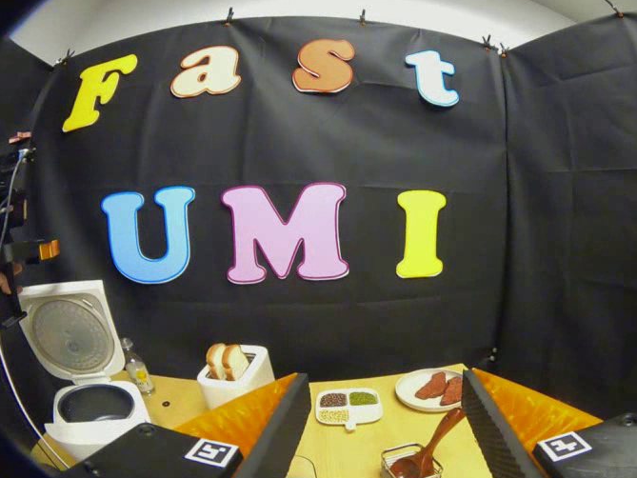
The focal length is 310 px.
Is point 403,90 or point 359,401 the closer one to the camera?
point 359,401

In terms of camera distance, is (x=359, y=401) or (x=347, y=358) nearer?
(x=359, y=401)

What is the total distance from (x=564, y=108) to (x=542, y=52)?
1.017 ft

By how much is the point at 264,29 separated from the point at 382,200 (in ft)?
2.698

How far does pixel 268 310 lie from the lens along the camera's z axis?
87.0cm

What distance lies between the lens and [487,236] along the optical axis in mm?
911

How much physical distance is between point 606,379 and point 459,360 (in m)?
0.531

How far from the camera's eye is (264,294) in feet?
2.847

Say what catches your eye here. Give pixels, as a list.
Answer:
- white rice cooker (92, 413)
- small bottle (138, 371)

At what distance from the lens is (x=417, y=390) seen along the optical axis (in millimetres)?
651

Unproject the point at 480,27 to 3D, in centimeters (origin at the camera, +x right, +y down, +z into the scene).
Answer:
(64.9, -110.1, 90.7)

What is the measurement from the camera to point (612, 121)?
1.657 ft

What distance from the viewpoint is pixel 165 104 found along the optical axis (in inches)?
32.33

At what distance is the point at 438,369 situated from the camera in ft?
2.301

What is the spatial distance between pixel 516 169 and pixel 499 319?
0.632 metres

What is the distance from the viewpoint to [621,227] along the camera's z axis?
518 millimetres

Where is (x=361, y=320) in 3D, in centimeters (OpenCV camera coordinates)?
(12.3, 27.9, 88.6)
